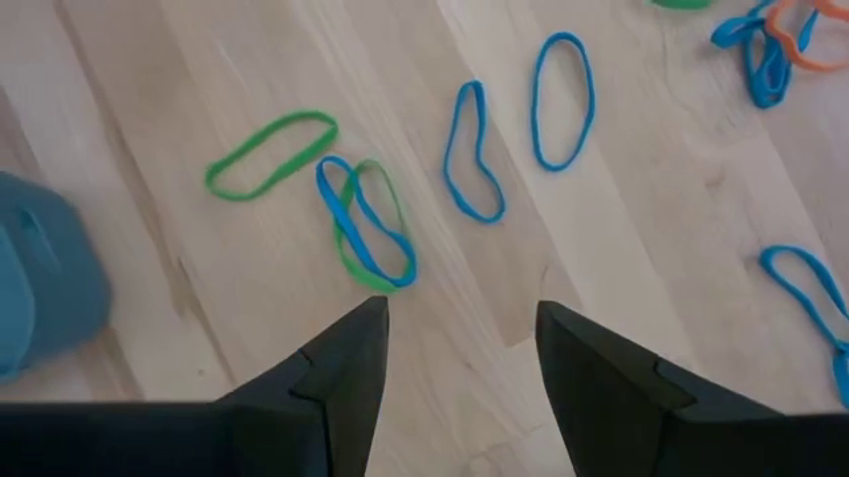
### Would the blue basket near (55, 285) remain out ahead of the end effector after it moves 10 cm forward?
No.

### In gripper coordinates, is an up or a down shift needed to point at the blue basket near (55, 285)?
In the tool frame, pointing straight at the blue basket near (55, 285) requires the gripper to move down.

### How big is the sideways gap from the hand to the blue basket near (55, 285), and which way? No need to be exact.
With respect to the gripper tips, the lateral displacement of the blue basket near (55, 285) is 17 cm left.

